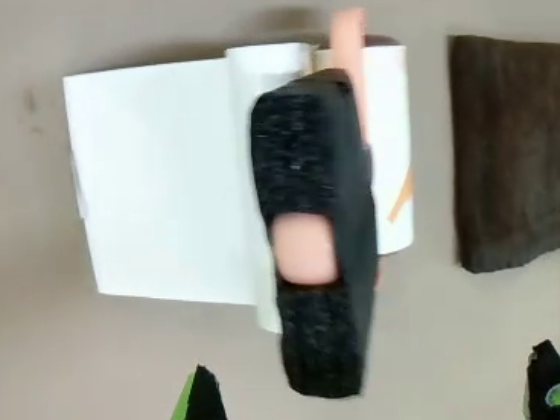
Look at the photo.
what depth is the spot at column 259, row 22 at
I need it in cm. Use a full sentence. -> The spot at column 259, row 22 is at a depth of 29.7 centimeters.
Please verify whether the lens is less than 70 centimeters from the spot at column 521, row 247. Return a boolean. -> True
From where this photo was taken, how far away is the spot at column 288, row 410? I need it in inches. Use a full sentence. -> The spot at column 288, row 410 lies at roughly 13.7 inches from the camera.
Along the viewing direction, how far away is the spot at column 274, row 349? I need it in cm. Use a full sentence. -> Relative to the camera, the spot at column 274, row 349 sits at a depth of 33.4 centimeters.
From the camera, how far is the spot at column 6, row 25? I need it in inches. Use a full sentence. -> Measured from the camera, the spot at column 6, row 25 is 8.5 inches away.
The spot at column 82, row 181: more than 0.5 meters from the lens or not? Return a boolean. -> False
